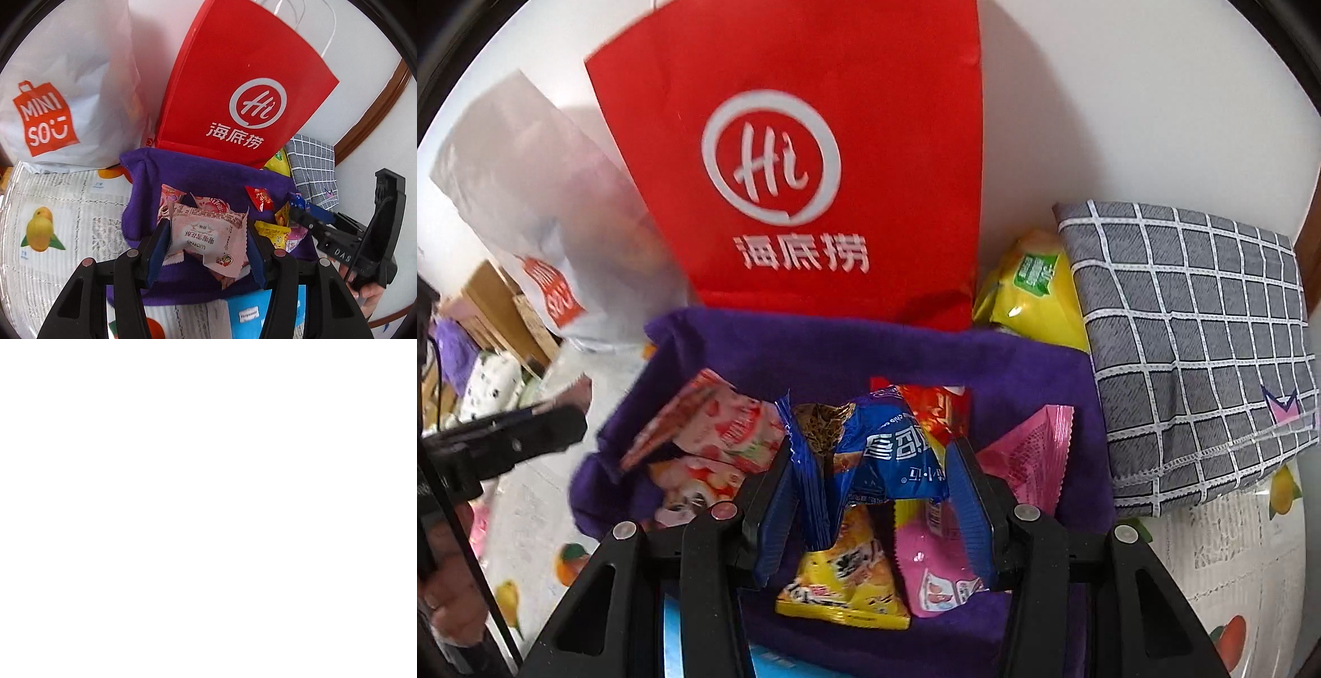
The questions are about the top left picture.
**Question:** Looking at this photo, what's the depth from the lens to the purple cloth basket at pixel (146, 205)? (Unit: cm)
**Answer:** roughly 19.5 cm

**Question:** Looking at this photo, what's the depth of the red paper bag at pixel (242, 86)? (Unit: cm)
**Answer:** roughly 16.4 cm

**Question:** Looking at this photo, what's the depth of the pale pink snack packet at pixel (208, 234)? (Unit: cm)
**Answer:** roughly 10.5 cm

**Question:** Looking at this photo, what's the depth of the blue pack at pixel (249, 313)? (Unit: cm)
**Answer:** roughly 12.6 cm

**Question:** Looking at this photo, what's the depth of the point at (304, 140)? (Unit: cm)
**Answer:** roughly 38.3 cm

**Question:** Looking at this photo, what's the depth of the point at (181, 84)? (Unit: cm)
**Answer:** roughly 15.5 cm

